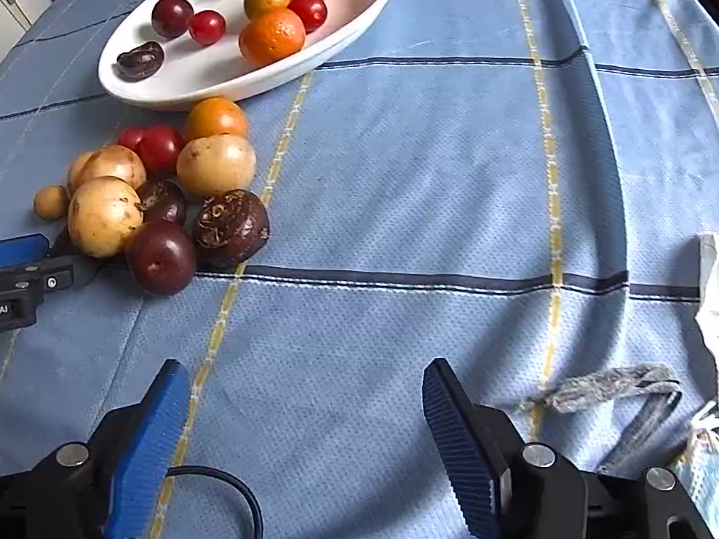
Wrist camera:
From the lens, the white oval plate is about 0.323 m away.
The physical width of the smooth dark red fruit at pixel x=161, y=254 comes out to 0.035 m.
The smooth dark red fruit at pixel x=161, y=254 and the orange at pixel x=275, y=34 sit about 0.158 m from each other.
